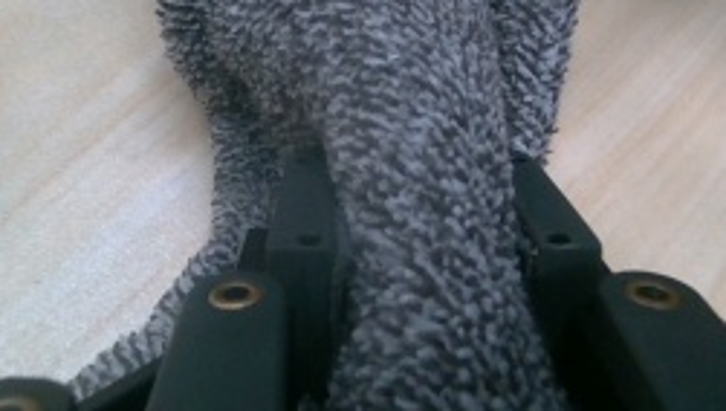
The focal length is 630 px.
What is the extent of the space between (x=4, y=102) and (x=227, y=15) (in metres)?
0.06

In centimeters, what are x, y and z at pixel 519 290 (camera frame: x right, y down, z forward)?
(1.8, 0.9, 7.2)

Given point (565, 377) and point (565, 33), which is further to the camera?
point (565, 33)

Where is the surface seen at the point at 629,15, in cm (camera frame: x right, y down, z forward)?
(7.5, -5.4, 17.6)

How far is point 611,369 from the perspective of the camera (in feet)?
0.21

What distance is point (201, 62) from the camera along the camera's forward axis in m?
0.10

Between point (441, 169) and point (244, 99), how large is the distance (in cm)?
4.1

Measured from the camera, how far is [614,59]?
16.8 centimetres

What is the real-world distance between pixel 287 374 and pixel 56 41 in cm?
10.2

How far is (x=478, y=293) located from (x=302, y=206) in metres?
0.03

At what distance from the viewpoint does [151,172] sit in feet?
0.41

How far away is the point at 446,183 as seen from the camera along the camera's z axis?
0.242 feet

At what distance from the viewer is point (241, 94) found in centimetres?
10.1

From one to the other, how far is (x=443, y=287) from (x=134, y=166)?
7.9cm

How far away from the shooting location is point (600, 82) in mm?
164

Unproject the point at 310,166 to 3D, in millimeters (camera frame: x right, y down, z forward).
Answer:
(-7, -6, 87)

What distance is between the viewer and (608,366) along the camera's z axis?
0.06 m

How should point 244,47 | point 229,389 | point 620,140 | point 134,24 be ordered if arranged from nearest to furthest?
point 229,389 < point 244,47 < point 134,24 < point 620,140

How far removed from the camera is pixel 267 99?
93mm

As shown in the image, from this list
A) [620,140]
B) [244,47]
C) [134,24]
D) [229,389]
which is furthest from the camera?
[620,140]

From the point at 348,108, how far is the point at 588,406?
44mm

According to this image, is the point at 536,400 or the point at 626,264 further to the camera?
the point at 626,264
